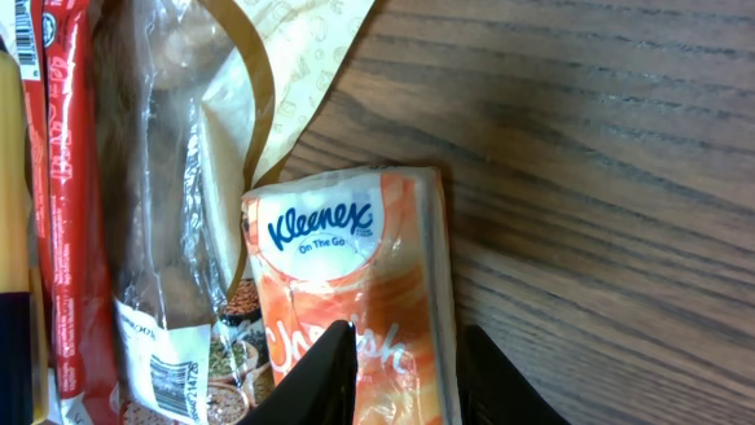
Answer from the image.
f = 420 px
The gripper must shift which way to line up with the orange Kleenex tissue pack, left or right?
Left.
Where along the depth axis is the orange Kleenex tissue pack, counting from the camera?
10.1 cm.
How big a vertical shift, in the gripper's frame, aims the gripper at the orange Kleenex tissue pack?
Up 2.1 cm.
